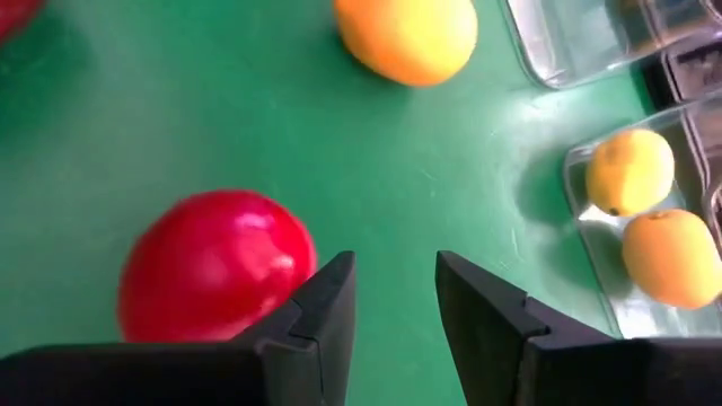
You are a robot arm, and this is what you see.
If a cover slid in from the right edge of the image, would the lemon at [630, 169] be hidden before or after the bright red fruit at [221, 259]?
Before
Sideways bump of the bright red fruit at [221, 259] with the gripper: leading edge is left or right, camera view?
Left
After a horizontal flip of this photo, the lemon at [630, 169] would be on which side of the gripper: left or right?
Left
